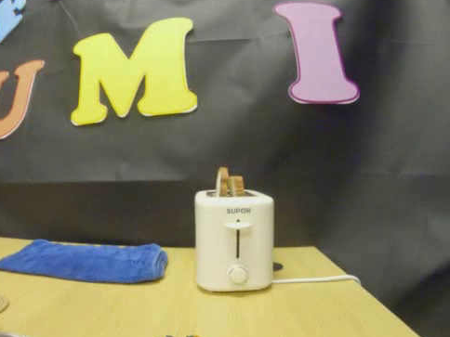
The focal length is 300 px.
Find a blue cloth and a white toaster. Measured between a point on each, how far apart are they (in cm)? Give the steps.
Blue cloth: at (76, 263), depth ≈ 55.2 cm
White toaster: at (233, 218), depth ≈ 43.2 cm
Difference across the image ≈ 30.6 cm
Depth difference = 55.2 − 43.2 = 12.0 cm
Total distance = √(difference across the image² + depth difference²) = √(30.6² + 12.0²) = 32.9 cm
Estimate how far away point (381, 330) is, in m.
0.280
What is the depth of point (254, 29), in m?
0.578
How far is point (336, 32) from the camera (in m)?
0.492
